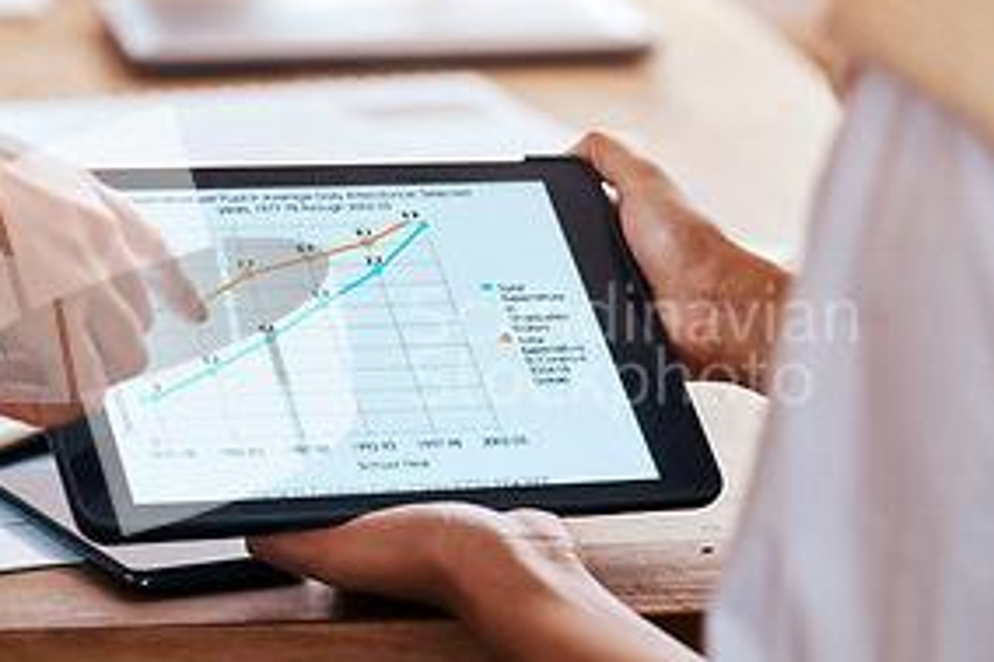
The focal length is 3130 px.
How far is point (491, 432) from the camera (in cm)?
121.8
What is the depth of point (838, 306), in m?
0.96
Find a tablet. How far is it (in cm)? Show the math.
Pixel: (386, 355)
Edges: (50, 439), (666, 341)
Size in the image = √((666 − 50)² + (439 − 341)²) = 624 px
True size ≈ 24.5 cm
Depth = focal length × true size ÷ size in the image = 3130 × 24.5 ÷ 624 = 122.9 cm
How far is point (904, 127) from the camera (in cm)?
94.3
